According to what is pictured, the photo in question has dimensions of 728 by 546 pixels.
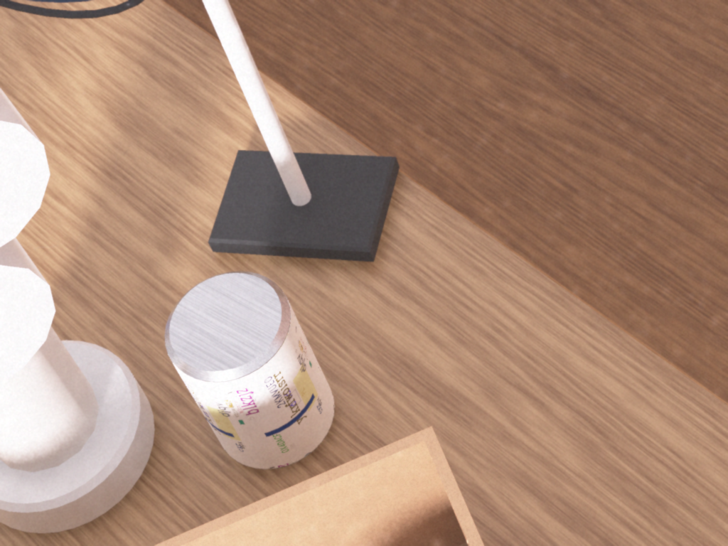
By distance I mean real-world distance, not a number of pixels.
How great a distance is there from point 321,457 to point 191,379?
114 mm

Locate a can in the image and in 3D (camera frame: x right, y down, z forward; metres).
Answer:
[250, 369], at (-0.063, 0.053, 1.064)

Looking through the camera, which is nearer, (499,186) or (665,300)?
(665,300)

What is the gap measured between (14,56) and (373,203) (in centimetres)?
33.4

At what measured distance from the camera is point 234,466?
1158 millimetres

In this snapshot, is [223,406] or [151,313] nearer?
[223,406]

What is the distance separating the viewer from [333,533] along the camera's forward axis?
3.397 ft

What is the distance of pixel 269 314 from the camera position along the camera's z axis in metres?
1.078

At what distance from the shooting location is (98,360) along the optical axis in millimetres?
1183

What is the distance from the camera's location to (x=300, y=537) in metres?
1.028

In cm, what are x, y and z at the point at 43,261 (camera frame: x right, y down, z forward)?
(-21.4, -0.7, 128.5)

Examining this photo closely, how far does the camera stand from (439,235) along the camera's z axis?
1.220m

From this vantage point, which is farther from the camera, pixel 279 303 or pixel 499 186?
pixel 499 186

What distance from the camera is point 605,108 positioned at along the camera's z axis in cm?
219.3

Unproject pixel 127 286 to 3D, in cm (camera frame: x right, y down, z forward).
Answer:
(-15.4, 0.9, 125.6)

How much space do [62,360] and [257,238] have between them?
0.176 meters

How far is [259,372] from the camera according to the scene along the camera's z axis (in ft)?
3.503

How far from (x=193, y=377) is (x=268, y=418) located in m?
0.056
